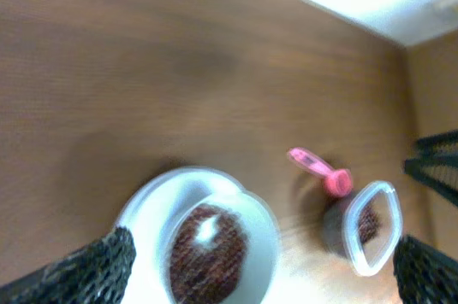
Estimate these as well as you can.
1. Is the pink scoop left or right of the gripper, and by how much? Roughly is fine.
Just about 126 millimeters to the right.
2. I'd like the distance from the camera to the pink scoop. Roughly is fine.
508 millimeters from the camera.
